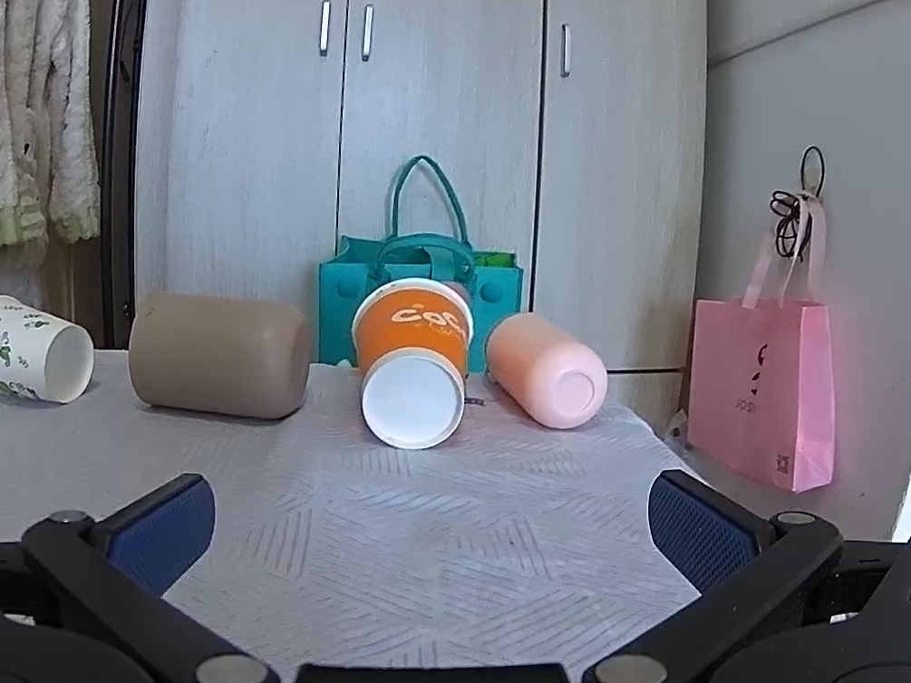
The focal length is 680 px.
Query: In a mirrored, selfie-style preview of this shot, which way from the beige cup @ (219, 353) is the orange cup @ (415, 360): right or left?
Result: left
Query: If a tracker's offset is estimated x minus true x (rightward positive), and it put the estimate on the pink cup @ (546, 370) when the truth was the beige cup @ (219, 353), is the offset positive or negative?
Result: positive
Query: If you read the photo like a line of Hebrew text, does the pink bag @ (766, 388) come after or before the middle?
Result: before
